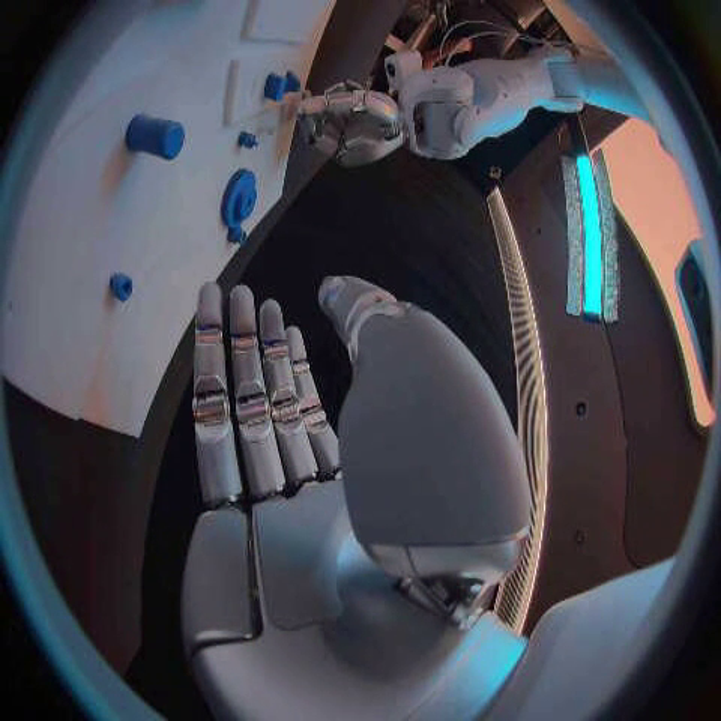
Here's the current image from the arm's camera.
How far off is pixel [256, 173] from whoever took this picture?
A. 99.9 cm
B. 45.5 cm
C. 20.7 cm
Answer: C
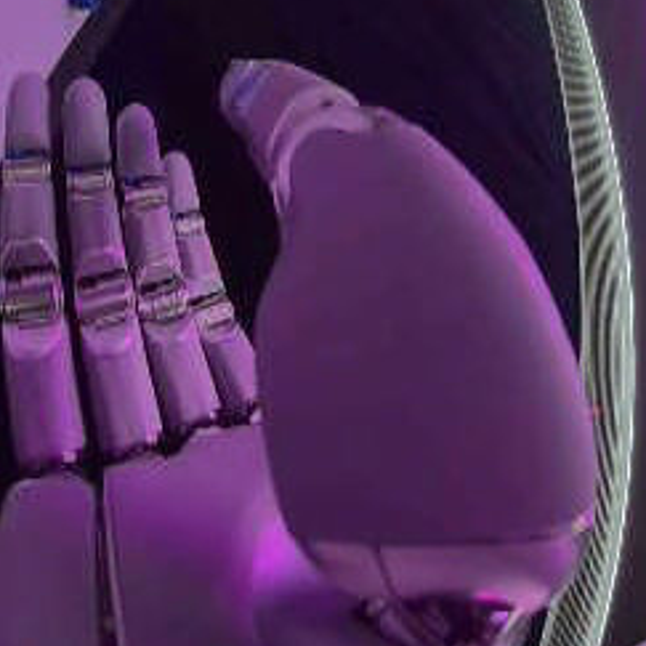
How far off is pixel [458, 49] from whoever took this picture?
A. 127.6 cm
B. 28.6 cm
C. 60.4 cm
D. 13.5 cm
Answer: A
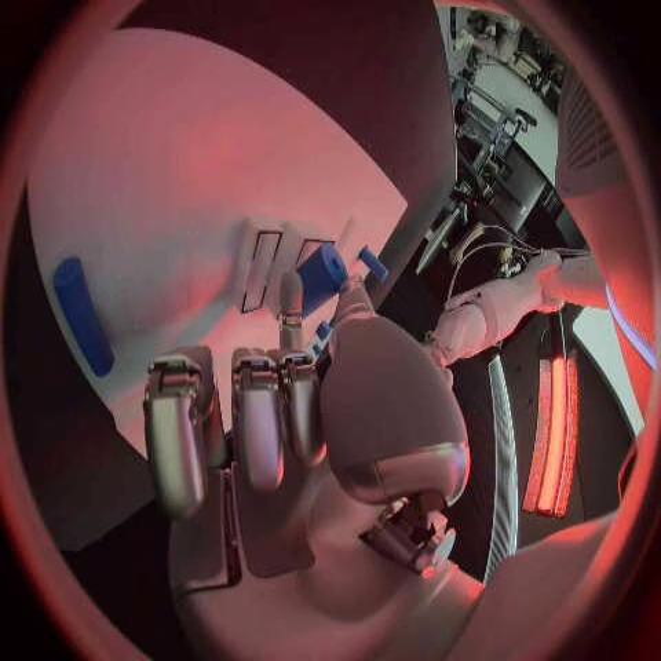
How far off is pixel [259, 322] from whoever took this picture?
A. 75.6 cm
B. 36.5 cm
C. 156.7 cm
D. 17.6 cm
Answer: D
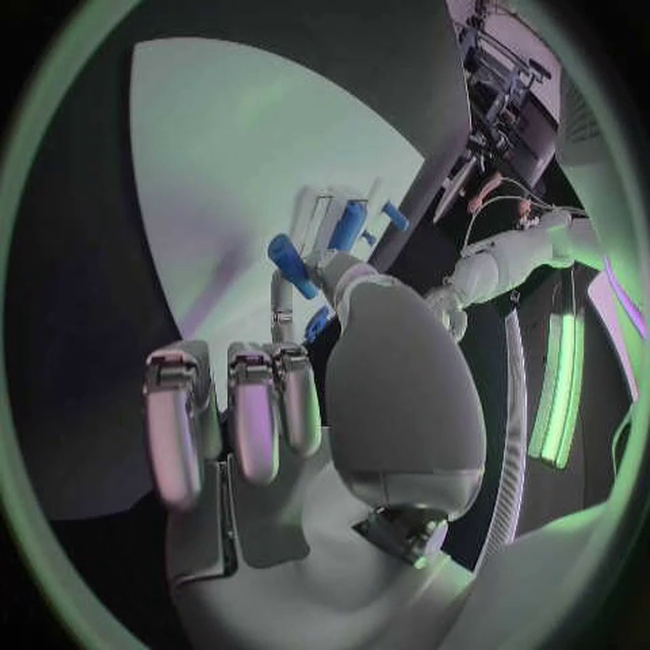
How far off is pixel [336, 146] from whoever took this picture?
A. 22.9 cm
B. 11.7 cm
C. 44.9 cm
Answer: B
